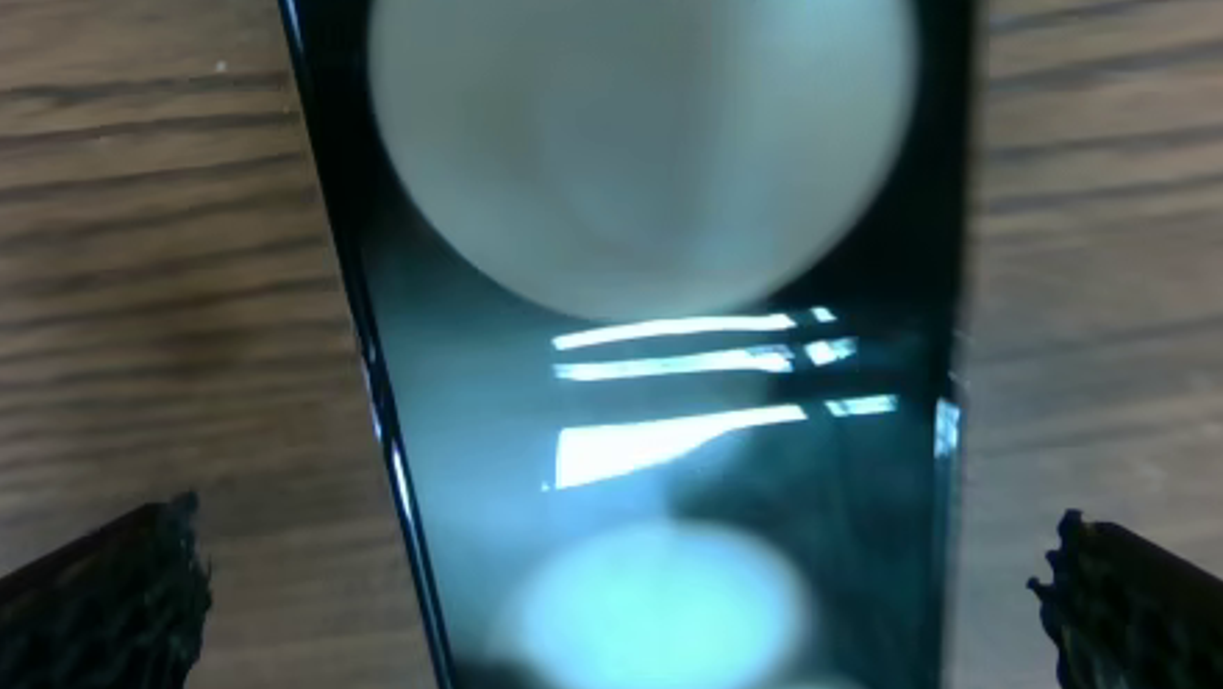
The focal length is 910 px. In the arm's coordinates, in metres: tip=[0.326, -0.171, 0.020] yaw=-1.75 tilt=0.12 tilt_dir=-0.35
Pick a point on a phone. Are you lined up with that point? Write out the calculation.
Phone: pixel (674, 457)
Spot straight below the gripper: (625, 456)
Error right in the image ≈ 0.006 m
Error up in the image ≈ 0.000 m
Image right, in the arm's axes = (cos(yaw), sin(yaw)) = (cos(-1.75), sin(-1.75)) = (-0.178, -0.984)
Image up, in the arm's axes = (-sin(yaw), cos(yaw)) = (0.984, -0.178)
Move = error right * image right + error up * image up = 0.006 * (-0.178, -0.984) + 0.000 * (0.984, -0.178) = (-0.001, -0.006) m
Target = tip + move = (0.326, -0.171) + (-0.001, -0.006) = (0.325, -0.177) m
Length of the move = sqrt((-0.001)^2 + (-0.006)^2) = 0.006 m
Lined up (within 0.02 m)? 0.006 < 0.02, so yes
